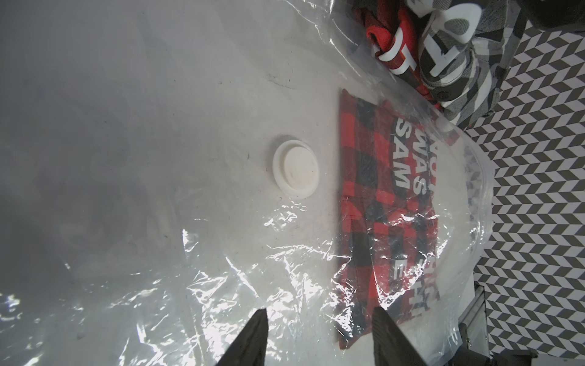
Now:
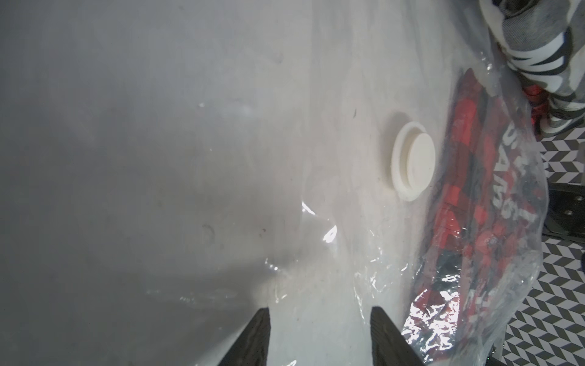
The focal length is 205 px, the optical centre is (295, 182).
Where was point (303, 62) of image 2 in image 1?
[188, 122]
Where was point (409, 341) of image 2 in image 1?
[339, 322]
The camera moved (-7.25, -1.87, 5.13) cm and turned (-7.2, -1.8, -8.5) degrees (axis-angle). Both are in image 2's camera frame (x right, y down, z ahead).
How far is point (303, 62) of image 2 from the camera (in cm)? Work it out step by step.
In image 1: (188, 122)
Lens distortion: small, but non-square pixels can throw off triangulation
Estimated depth ~ 10.0 cm
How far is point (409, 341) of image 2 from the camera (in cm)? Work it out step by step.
In image 1: (339, 322)
Lens distortion: small, but non-square pixels can throw off triangulation
Estimated depth ~ 19.6 cm
